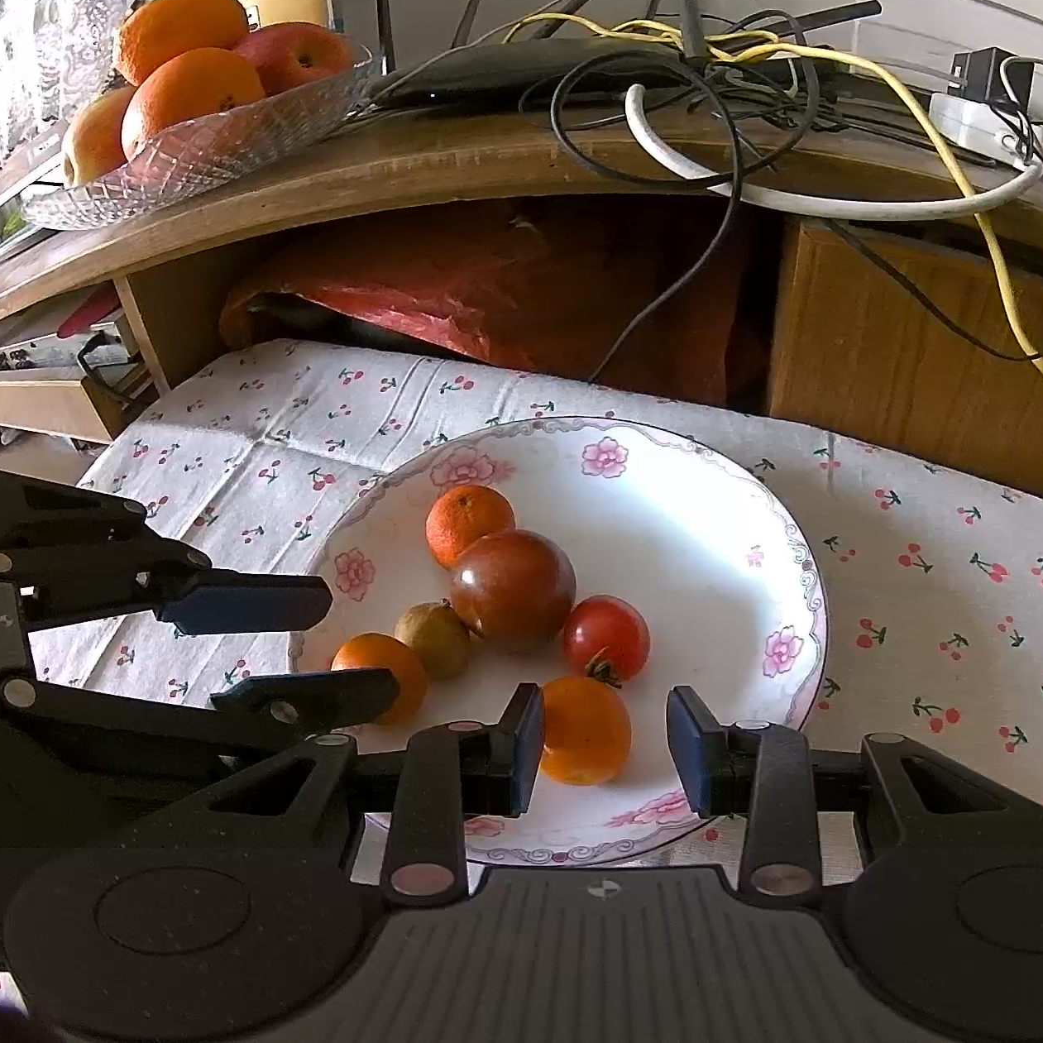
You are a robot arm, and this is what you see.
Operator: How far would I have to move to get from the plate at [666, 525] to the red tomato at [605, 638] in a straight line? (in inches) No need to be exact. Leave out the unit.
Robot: 3
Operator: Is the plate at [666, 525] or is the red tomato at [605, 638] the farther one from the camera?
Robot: plate
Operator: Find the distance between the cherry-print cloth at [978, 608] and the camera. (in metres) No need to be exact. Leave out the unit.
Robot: 0.22
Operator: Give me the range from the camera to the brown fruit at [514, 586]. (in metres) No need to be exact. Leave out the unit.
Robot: 0.19
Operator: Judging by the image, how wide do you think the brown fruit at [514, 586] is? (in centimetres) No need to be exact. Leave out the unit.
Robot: 4
